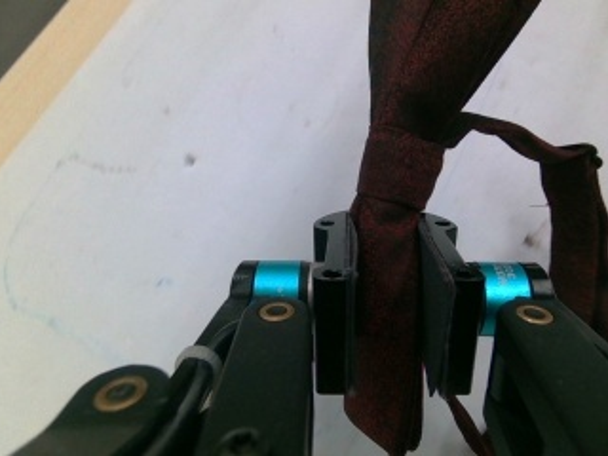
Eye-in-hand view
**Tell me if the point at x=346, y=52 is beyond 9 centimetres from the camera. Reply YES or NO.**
YES

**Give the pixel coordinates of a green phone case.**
no green phone case in this image

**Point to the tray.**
can't see any tray

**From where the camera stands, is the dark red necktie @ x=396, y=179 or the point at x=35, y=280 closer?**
the dark red necktie @ x=396, y=179

